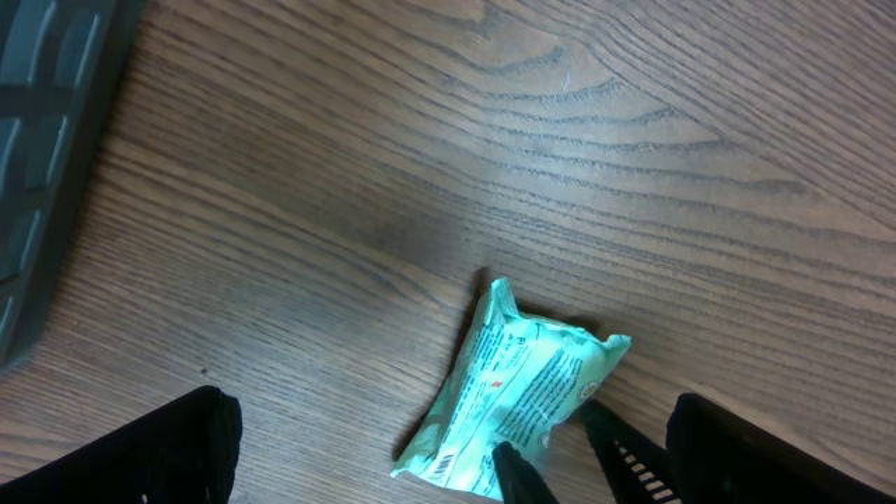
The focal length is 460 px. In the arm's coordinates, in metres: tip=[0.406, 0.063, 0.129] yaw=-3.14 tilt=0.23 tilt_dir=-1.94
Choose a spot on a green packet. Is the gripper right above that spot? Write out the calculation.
Green packet: pixel (534, 364)
Where the gripper would land: (424, 254)
Error right in the picture ≈ 0.050 m
Error up in the picture ≈ -0.046 m
Picture right, in the arm's axes = (cos(yaw), sin(yaw)) = (cos(-3.14), sin(-3.14)) = (-1.000, -0.002)
Picture up, in the arm's axes = (-sin(yaw), cos(yaw)) = (0.002, -1.000)
Move = error right × picture right + error up × picture up = 0.050 × (-1.000, -0.002) + (-0.046) × (0.002, -1.000) = (-0.050, 0.046) m
Goal = tip + move = (0.406, 0.063) + (-0.050, 0.046) = (0.356, 0.109) m
Distance to move = √((-0.050)² + 0.046²) = 0.068 m
Lined up (within 0.02 m)? 0.068 ≥ 0.02, so no
